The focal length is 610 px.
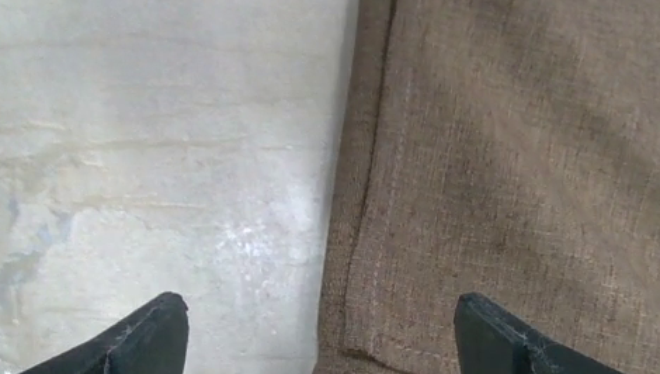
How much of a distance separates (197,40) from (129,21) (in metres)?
0.03

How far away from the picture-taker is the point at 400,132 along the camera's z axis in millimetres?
234

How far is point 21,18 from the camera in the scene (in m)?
0.24

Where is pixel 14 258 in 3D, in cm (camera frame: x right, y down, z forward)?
(-10.8, 2.4, 20.5)

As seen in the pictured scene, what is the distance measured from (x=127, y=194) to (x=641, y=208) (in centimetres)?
19.1

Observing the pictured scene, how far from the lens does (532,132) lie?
24.0 centimetres

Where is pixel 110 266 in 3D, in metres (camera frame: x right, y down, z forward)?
(-0.076, 0.027, 0.207)

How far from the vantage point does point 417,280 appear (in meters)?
0.22

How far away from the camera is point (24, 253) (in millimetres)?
206

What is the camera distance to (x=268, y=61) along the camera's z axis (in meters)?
0.24

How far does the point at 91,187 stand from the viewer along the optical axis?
217 millimetres

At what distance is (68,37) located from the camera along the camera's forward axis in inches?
9.32

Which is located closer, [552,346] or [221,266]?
[552,346]

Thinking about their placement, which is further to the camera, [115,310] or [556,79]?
[556,79]

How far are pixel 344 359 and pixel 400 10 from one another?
13.2 cm

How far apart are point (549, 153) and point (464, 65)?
48 mm

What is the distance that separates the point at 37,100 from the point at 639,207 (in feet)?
0.75

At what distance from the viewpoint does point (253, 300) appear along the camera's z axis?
0.682ft

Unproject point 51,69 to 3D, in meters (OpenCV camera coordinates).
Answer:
(-0.104, -0.044, 0.231)

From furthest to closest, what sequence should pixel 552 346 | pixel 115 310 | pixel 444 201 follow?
pixel 444 201 → pixel 115 310 → pixel 552 346

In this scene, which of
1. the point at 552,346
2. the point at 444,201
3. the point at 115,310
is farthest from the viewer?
the point at 444,201

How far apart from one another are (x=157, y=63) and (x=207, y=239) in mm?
72
